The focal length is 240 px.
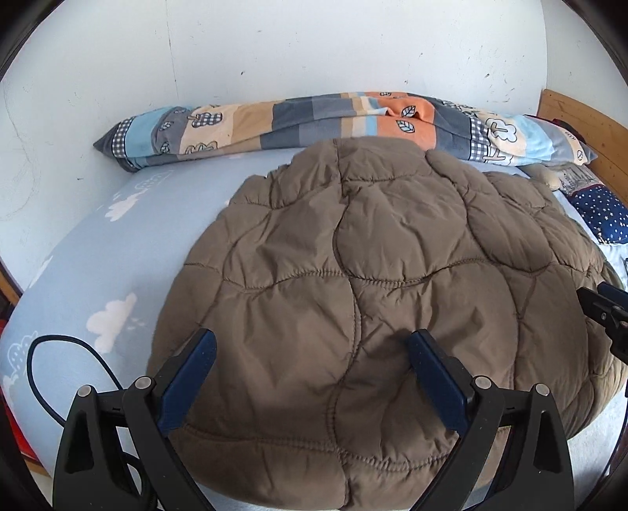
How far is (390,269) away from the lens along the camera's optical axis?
0.436 ft

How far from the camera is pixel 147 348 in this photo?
20.7cm

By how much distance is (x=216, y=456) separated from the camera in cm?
8.3

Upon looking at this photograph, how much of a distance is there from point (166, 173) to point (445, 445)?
794mm

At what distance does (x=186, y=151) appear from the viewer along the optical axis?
0.59 m

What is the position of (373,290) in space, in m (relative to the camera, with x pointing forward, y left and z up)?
(0.130, -0.033, -0.015)

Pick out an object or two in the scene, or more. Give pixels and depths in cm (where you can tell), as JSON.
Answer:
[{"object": "black cable", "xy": [61, 339]}, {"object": "light blue bed sheet", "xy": [98, 275]}, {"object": "brown quilted jacket", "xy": [353, 256], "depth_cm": 14.4}]

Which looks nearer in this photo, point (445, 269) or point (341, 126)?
point (445, 269)

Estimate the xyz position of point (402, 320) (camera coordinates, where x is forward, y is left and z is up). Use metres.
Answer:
(0.116, -0.046, -0.030)

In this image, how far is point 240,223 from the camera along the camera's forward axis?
0.21 m

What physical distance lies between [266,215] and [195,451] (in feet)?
0.64

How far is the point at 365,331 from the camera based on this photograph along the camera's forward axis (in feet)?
0.38

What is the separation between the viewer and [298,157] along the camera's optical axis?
0.798ft

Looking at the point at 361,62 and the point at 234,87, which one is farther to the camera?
the point at 234,87

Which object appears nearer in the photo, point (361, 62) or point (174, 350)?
point (174, 350)

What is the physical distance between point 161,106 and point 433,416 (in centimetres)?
129.8

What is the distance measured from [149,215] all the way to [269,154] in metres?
0.34

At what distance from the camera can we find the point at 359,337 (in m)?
0.12
